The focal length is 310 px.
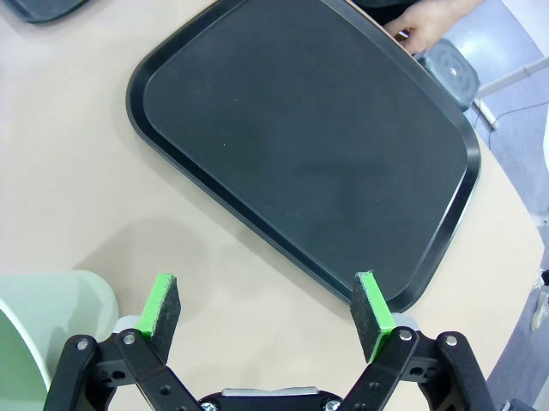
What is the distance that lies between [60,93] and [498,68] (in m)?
2.346

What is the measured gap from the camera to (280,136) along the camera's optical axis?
27.4cm

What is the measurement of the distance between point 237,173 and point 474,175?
0.906 ft

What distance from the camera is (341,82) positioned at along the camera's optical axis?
293 mm

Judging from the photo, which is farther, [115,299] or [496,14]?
[496,14]

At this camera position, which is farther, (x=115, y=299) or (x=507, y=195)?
(x=507, y=195)

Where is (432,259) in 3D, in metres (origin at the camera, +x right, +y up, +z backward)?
(0.166, -0.048, -0.296)

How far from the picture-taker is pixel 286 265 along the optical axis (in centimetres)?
27.2

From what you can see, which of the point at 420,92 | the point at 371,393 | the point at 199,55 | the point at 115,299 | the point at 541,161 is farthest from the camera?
the point at 541,161

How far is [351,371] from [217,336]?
0.141 metres

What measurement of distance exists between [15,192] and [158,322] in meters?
0.236

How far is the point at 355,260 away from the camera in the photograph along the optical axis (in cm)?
28.3

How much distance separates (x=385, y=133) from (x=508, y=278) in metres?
0.280

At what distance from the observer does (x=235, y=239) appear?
263mm

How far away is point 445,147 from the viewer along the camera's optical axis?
1.048 ft

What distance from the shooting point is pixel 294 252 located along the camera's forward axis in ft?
0.885

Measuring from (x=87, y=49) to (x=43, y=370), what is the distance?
0.289 metres

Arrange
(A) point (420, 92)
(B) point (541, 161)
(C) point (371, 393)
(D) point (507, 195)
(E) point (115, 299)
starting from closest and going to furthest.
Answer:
(C) point (371, 393) < (E) point (115, 299) < (A) point (420, 92) < (D) point (507, 195) < (B) point (541, 161)

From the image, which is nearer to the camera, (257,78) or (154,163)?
(154,163)

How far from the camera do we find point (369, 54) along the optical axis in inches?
11.96

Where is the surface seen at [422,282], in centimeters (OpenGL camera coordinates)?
(15.1, -7.0, -28.9)

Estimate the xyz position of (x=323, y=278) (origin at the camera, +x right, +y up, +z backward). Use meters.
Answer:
(0.043, -0.058, -0.269)

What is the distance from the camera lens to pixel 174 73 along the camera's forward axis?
25.4 cm
